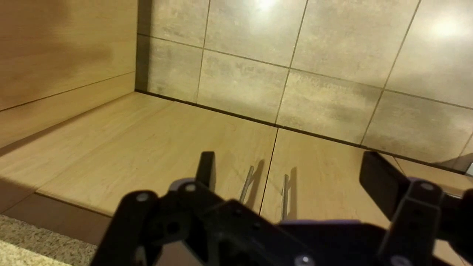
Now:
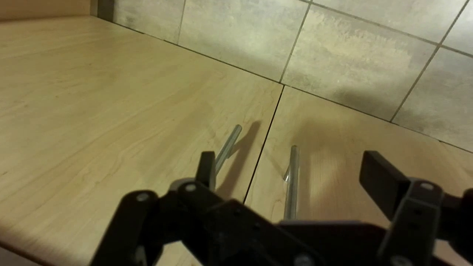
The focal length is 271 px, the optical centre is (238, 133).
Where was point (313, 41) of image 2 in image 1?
[295, 93]
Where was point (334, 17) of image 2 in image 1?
[307, 76]
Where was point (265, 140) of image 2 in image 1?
[268, 172]
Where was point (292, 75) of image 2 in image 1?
[283, 117]
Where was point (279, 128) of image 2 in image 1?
[277, 163]
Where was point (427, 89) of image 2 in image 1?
[381, 119]
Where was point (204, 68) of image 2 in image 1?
[221, 124]
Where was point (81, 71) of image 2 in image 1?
[150, 141]
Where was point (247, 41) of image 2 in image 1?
[247, 97]
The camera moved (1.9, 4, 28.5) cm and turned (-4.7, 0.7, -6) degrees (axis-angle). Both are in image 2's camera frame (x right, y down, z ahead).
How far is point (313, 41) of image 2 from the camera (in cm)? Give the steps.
Same point in image 1: (295, 93)
Lens distortion: small
With the camera's turn undone = (295, 93) rotated by (4.7, -0.7, 6) degrees = (297, 76)
Disparity in y = 76 - 41 = 35 px
Pixels from centre = 76 - 133 = -57 px
Depth = (focal length * move down - pixels from centre * move ahead) / disparity = (271 * 4 - (-57) * 28.5) / 35 = (1084 - (-1624.5)) / 35 = 2708.5 / 35 = 77.4 cm
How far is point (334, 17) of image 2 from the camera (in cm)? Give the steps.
Same point in image 1: (307, 76)
Lens distortion: small
With the camera's turn undone = (307, 76) rotated by (4.7, -0.7, 6) degrees = (312, 60)
Disparity in y = 60 - 17 = 43 px
Pixels from centre = 60 - 133 = -73 px
Depth = (focal length * move down - pixels from centre * move ahead) / disparity = (271 * 4 - (-73) * 28.5) / 43 = (1084 - (-2080.5)) / 43 = 3164.5 / 43 = 73.6 cm
